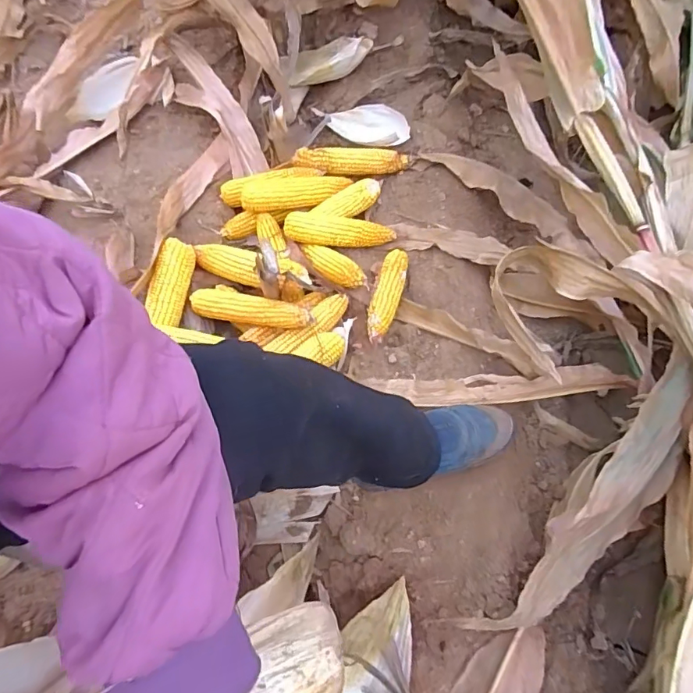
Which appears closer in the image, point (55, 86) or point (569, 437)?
point (569, 437)

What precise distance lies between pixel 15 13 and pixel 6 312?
52.28 inches

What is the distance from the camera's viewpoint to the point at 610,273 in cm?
56.5

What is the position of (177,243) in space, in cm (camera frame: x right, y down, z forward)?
(-27.7, -17.0, 79.7)

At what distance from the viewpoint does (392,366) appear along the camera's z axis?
757 mm

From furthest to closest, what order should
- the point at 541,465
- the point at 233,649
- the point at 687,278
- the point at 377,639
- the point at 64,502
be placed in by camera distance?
the point at 541,465, the point at 377,639, the point at 687,278, the point at 233,649, the point at 64,502

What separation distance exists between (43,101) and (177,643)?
0.962 metres

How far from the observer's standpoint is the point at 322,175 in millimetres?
884

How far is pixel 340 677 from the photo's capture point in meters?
0.349

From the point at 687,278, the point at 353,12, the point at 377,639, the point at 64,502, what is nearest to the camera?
the point at 64,502

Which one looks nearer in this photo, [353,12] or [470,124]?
[470,124]

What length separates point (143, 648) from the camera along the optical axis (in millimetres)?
220

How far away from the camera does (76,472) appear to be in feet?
0.666

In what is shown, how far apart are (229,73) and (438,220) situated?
2.053ft

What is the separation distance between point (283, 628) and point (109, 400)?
0.802 ft

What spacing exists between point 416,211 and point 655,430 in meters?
0.510

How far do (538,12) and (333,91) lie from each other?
1.965 feet

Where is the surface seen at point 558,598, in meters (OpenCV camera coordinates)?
(0.250, 0.297, 0.573)

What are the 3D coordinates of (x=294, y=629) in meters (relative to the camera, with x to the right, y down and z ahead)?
(-0.038, 0.207, 0.356)

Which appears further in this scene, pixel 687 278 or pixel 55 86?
pixel 55 86

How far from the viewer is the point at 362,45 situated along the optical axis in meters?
0.967

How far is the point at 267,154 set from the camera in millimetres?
944

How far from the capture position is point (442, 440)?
0.639 meters
